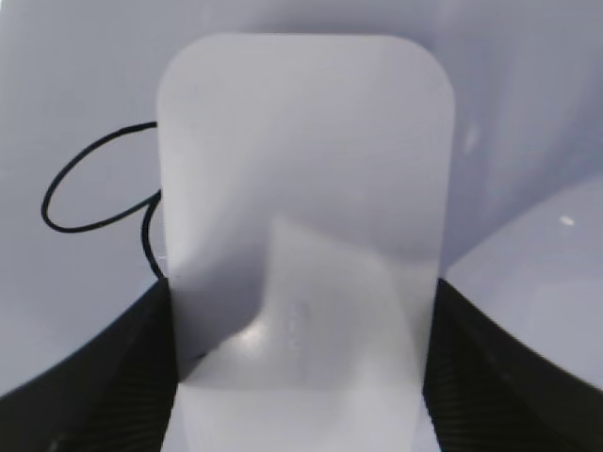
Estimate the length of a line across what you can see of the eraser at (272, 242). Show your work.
True size ≈ 6.0 cm
Edges: (166, 242), (440, 242)
Apparent size = 440 − 166 = 274 px
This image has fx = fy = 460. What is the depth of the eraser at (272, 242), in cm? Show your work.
Depth = focal length × true size / apparent size = 460 × 6.0 / 274 = 10.1 cm
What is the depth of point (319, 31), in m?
0.117
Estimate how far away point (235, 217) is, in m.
0.100
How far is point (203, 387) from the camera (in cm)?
11.3
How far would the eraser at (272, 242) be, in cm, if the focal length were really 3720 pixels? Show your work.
Depth = focal length × true size / apparent size = 3720 × 6.0 / 274 = 81.5 cm
